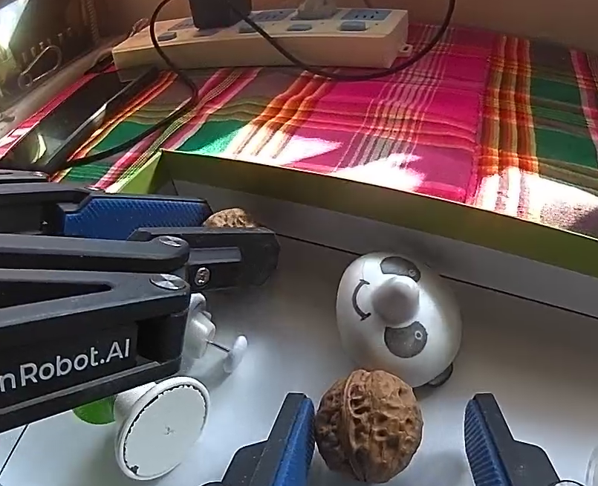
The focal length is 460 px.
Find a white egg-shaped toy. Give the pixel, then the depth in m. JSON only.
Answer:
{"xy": [397, 317], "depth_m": 0.125}

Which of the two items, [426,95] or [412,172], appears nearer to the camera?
[412,172]

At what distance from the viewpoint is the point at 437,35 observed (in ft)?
1.09

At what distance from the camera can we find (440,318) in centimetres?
12.9

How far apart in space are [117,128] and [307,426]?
0.26 metres

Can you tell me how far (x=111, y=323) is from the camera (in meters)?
0.08

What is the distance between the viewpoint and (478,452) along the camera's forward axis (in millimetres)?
94

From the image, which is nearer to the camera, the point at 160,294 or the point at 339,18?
the point at 160,294

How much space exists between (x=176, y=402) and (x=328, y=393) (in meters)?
0.04

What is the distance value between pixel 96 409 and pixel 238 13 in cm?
32.6

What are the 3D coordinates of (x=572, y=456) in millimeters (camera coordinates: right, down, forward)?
(78, 62, 105)

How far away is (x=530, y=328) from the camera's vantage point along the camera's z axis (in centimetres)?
13.7

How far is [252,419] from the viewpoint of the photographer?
132 millimetres

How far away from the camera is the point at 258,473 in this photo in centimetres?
8.3

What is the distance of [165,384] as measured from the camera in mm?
110

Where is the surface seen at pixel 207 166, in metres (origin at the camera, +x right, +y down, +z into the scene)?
(-0.037, -0.031, 0.178)

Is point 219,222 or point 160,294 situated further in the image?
point 219,222

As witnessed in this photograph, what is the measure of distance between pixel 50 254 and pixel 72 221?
2.05 inches
